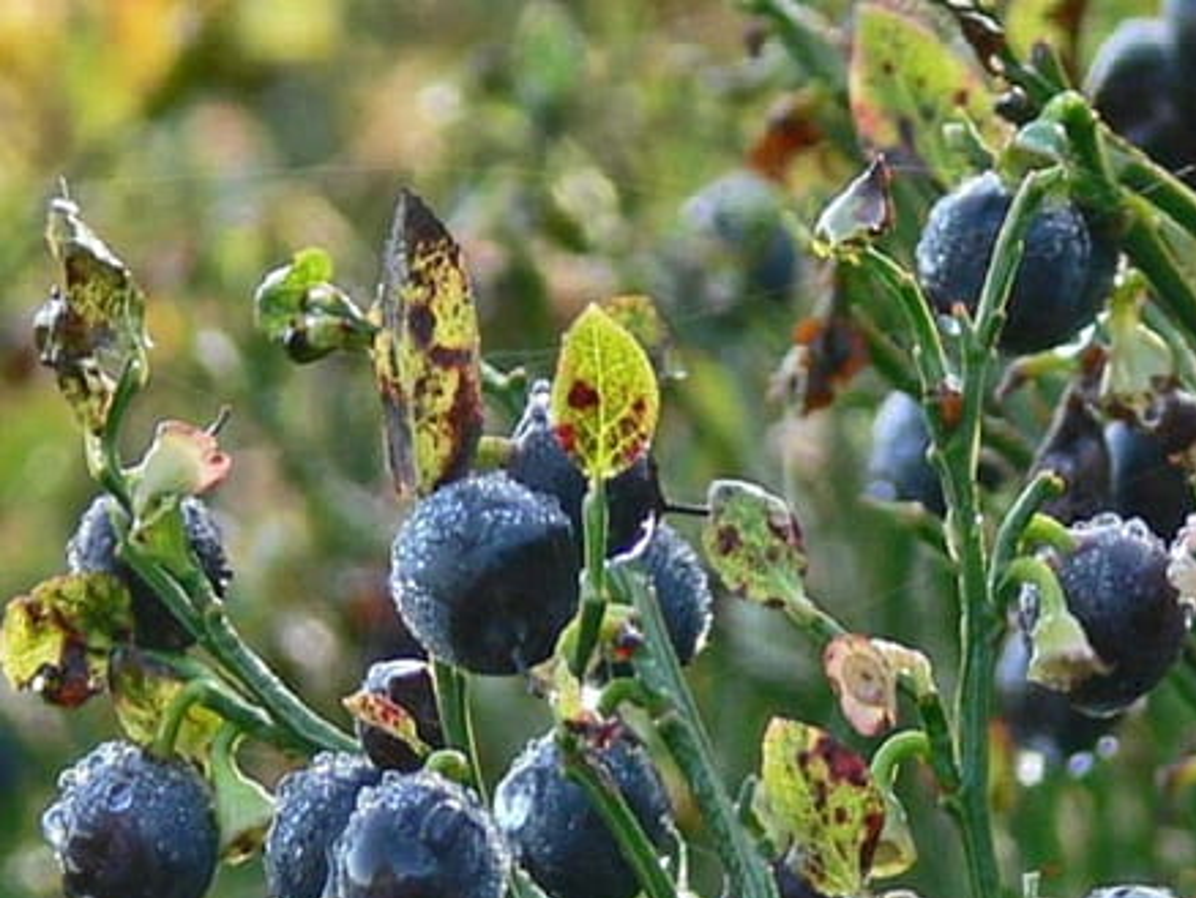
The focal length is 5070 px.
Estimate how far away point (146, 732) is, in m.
0.216
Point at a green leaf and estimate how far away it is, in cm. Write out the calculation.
Pixel: (427, 353)
Edge pixels: (408, 189), (432, 489)
Size in the image = √((432 − 408)² + (489 − 189)²) = 301 px
Real size ≈ 1.2 cm
Depth = focal length × real size / size in the image = 5070 × 1.2 / 301 = 20.2 cm
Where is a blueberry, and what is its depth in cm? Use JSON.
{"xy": [312, 852], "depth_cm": 21.1}
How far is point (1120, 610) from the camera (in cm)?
21.8
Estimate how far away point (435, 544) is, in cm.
20.8
